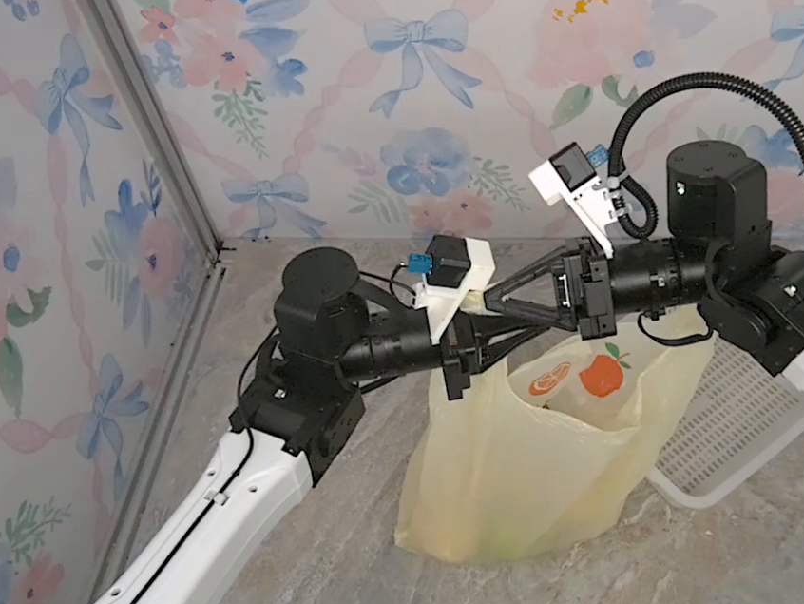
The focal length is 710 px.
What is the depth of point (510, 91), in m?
1.057
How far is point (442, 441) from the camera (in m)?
0.717
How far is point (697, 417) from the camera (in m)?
1.014
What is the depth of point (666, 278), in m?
0.555
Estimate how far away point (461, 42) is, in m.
0.993
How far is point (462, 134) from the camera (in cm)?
110.5
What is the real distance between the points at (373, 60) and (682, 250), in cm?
64.6
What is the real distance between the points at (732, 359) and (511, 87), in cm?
52.5
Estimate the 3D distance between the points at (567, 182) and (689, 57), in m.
0.574
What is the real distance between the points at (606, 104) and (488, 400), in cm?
58.8
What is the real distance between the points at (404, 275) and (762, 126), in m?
0.779
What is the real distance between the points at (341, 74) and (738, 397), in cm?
74.4
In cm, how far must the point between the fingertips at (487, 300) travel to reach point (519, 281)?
3.3
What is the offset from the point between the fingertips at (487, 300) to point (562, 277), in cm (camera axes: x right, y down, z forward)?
6.1, -1.7, -2.8
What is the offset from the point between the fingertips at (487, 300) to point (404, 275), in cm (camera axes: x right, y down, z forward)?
-6.2, -1.8, -4.7
